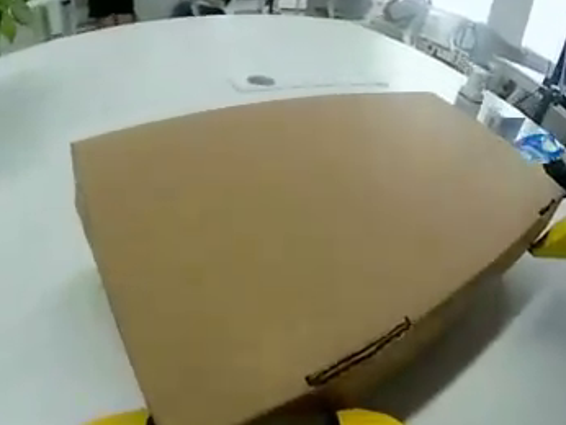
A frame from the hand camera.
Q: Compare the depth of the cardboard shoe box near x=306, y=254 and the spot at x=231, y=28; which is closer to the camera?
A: The cardboard shoe box near x=306, y=254, by the look of it.
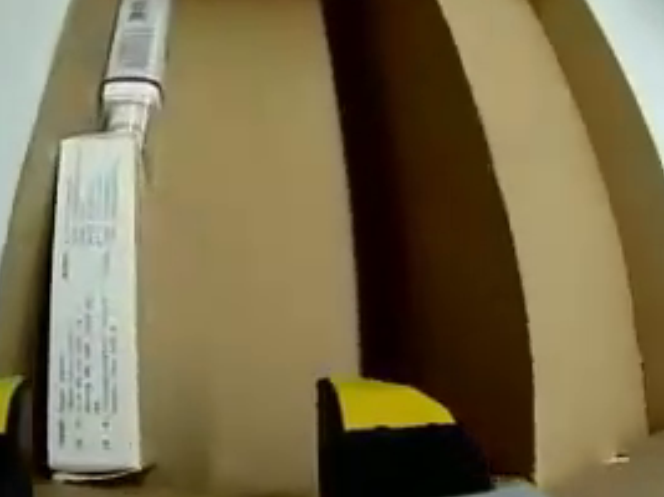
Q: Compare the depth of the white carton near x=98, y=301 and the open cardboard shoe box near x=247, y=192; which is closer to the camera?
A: The white carton, by the look of it.
